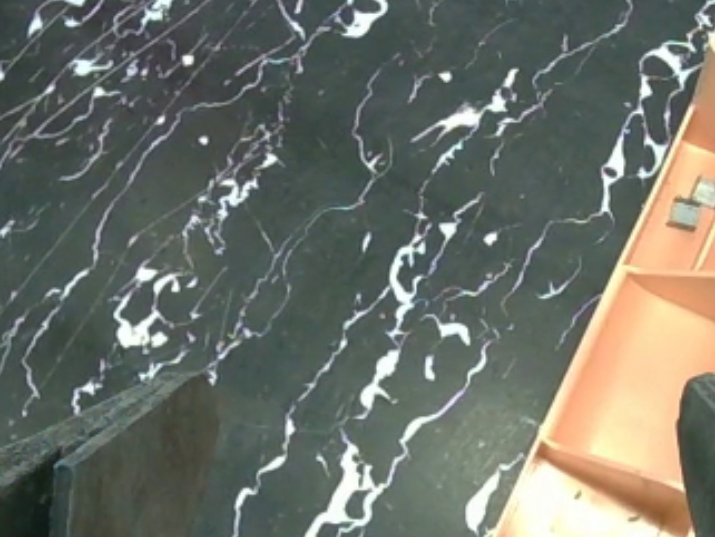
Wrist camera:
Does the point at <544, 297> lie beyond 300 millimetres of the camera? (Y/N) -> Y
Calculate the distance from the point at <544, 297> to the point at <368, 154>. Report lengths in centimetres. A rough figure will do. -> 11
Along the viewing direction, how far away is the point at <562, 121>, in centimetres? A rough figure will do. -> 42
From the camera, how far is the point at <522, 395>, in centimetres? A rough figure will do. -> 39
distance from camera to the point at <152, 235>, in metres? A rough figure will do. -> 0.45
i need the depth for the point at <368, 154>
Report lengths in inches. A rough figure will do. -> 17
